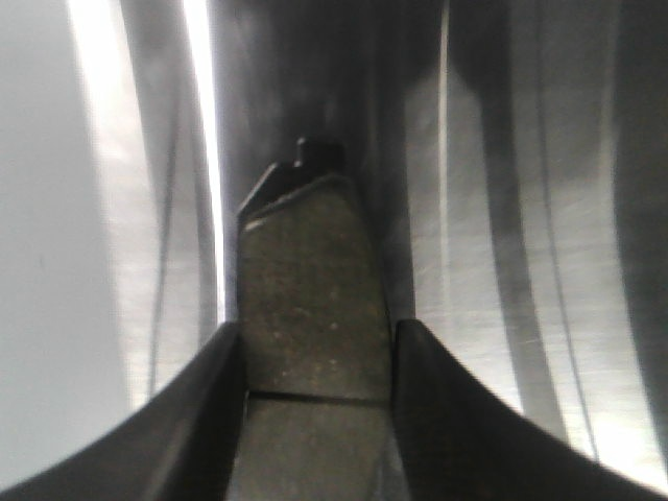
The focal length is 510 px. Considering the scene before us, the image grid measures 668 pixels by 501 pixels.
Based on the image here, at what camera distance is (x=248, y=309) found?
0.344 feet

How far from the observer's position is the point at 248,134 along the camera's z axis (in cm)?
14.3

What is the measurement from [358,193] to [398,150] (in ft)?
0.053

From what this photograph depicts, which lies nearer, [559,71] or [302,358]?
[302,358]

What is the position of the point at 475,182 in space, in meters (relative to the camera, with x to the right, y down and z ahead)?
(0.042, -0.013, 0.142)

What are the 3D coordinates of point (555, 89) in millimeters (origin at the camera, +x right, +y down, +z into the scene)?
(61, -36, 134)

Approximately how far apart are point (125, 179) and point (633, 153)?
0.457ft

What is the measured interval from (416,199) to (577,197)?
0.141 ft

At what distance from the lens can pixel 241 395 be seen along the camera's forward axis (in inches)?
4.01

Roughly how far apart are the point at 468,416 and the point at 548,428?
0.104 meters

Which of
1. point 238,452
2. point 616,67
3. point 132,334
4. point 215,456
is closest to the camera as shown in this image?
point 215,456

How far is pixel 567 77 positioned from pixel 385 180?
0.053 metres

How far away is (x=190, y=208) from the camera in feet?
0.487

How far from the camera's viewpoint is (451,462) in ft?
0.233

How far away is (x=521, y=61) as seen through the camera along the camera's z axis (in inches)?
5.26

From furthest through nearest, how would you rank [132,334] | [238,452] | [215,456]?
1. [132,334]
2. [238,452]
3. [215,456]

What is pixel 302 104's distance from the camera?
14.1 cm

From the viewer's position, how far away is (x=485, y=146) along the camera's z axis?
0.140 metres

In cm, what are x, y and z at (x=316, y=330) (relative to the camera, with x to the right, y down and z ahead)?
(-0.1, 2.1, 10.5)

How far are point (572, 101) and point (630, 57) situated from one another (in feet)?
0.055

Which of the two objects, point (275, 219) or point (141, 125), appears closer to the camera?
point (275, 219)

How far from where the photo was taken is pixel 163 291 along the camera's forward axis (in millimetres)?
154

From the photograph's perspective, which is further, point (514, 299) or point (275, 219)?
point (514, 299)
